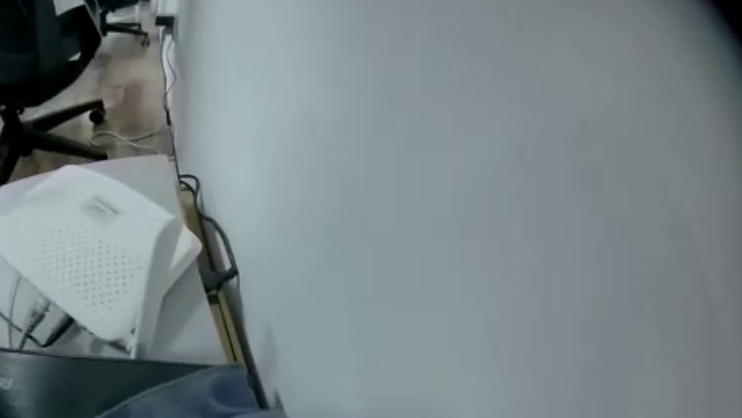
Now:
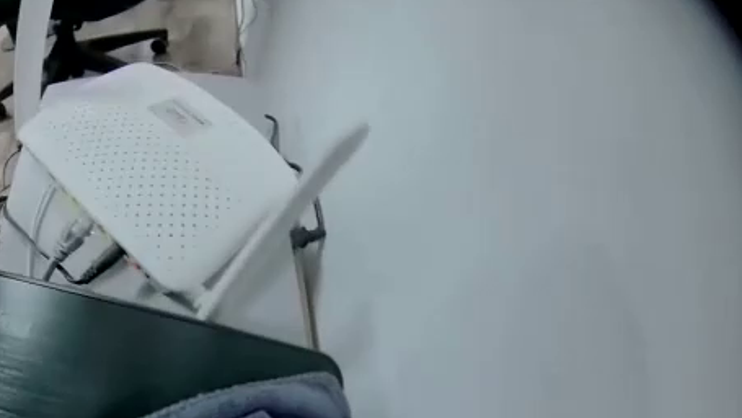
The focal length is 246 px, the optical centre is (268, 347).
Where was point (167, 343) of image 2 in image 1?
[105, 377]
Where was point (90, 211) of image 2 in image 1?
[46, 293]
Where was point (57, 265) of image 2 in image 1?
[28, 335]
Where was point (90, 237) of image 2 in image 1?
[49, 312]
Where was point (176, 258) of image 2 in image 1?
[107, 317]
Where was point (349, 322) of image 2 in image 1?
[264, 339]
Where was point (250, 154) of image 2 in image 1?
[153, 229]
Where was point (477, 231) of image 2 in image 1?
[308, 245]
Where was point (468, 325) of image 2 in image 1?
[321, 319]
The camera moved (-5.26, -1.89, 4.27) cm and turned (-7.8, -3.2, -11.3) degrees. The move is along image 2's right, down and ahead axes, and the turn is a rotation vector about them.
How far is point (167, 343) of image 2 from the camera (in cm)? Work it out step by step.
Match in image 1: (105, 377)
Lens distortion: too large to triangulate
Depth ≈ 10.7 cm
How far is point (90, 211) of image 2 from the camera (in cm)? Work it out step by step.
Match in image 1: (46, 293)
Lens distortion: too large to triangulate
Depth ≈ 10.8 cm
